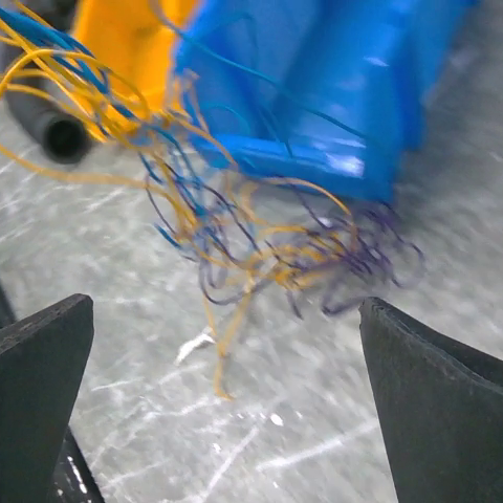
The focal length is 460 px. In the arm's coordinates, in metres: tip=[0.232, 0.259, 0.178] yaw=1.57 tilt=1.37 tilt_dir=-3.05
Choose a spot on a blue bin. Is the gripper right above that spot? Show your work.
Blue bin: pixel (352, 55)
Spot straight below the gripper: (344, 393)
Error right in the picture: about 0.039 m
Error up in the picture: about 0.275 m
Picture right, in the arm's axes = (cos(yaw), sin(yaw)) = (cos(1.57), sin(1.57)) = (0.001, 1.000)
Picture up, in the arm's axes = (-sin(yaw), cos(yaw)) = (-1.000, 0.001)
Move = error right * picture right + error up * picture up = 0.039 * (0.001, 1.000) + 0.275 * (-1.000, 0.001) = (-0.275, 0.039) m
New position = tip + move = (0.232, 0.259) + (-0.275, 0.039) = (-0.043, 0.298) m
Length of the move = sqrt((-0.275)^2 + 0.039^2) = 0.278 m
Lined up (within 0.02 m)? 0.278 >= 0.02, so no
